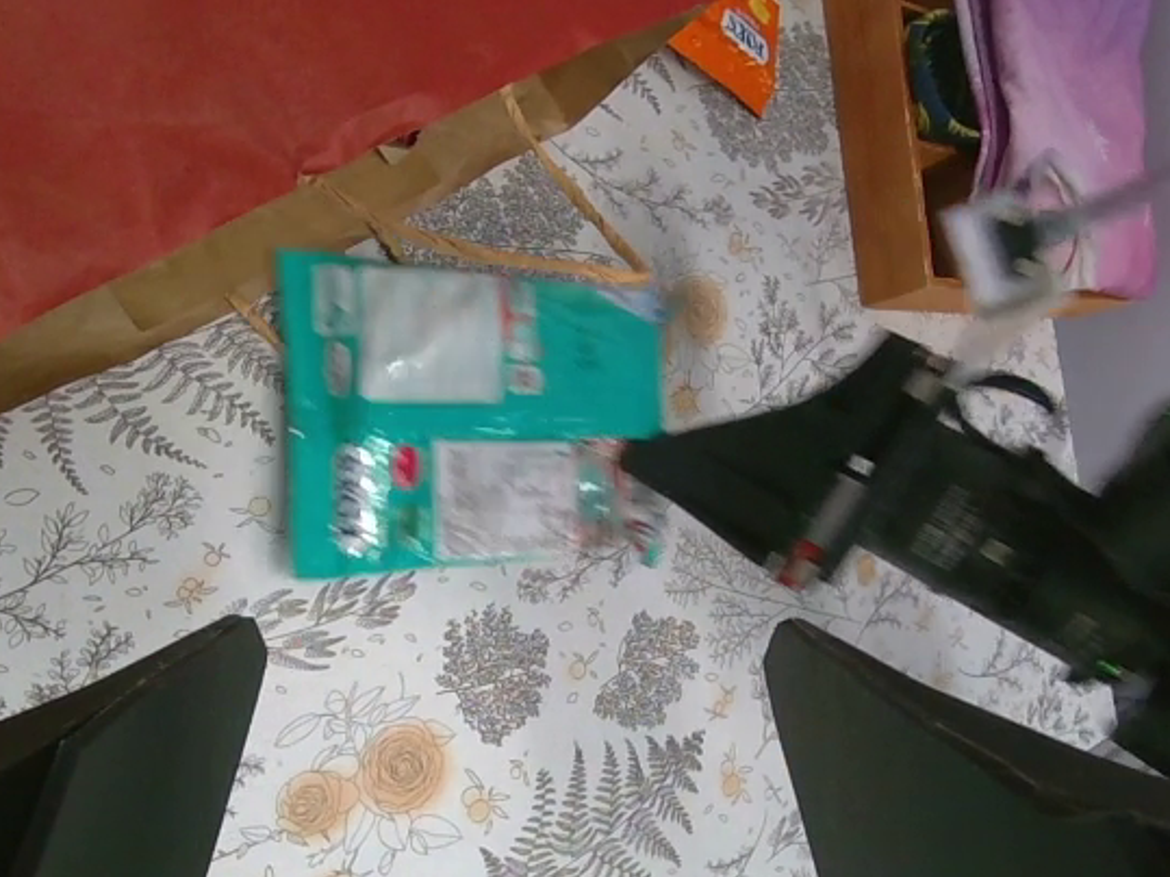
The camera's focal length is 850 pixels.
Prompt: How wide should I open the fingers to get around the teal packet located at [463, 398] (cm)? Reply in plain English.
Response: To fit around the teal packet located at [463, 398], the fingers should spread 15.8 centimetres.

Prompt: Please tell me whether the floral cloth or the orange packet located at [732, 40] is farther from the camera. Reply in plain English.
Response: Of the floral cloth and the orange packet located at [732, 40], the one sitting further away is the orange packet.

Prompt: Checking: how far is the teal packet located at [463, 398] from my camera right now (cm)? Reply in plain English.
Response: The teal packet located at [463, 398] is at a depth of 35.2 centimetres.

